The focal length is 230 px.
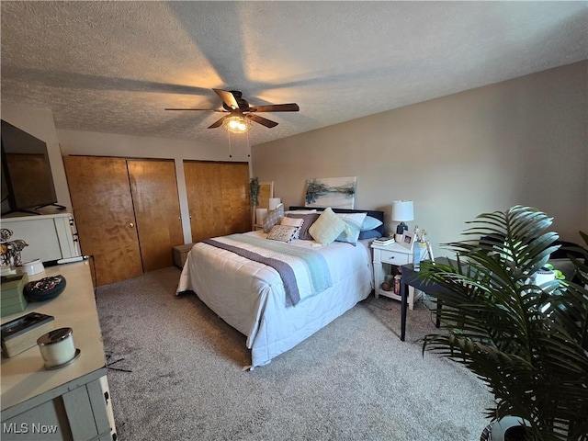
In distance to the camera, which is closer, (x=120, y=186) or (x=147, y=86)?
(x=147, y=86)

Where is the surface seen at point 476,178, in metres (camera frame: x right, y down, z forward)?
(1.95, -0.45, 2.49)

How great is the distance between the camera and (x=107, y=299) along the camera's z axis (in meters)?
3.21

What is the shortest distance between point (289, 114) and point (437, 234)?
2421 millimetres

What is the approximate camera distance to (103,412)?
719 mm

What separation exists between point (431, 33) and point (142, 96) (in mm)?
2549

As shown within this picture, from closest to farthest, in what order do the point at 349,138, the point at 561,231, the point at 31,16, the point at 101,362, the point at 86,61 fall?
the point at 101,362 → the point at 31,16 → the point at 86,61 → the point at 561,231 → the point at 349,138

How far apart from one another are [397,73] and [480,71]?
738 mm

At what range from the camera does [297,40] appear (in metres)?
1.55

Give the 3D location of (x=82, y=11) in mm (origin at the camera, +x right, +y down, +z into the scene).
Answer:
(-1125, -1111, 1236)

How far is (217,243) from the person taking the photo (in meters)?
2.95

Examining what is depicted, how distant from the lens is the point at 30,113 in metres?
2.51

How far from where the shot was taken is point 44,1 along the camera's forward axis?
1161 mm

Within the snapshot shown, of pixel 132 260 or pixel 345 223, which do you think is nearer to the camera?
pixel 345 223

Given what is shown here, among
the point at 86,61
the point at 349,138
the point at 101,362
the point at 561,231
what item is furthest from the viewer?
the point at 349,138

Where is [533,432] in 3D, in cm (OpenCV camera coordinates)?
(76, 67, 73)

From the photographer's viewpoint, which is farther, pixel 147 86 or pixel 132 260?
pixel 132 260

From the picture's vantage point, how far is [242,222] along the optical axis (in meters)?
5.44

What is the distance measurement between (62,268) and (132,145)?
2.92 meters

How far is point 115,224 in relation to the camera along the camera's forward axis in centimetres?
380

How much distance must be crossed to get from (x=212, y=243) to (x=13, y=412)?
7.97 feet

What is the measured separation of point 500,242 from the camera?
45.6 inches

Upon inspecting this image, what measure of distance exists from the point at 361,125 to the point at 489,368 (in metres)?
3.20
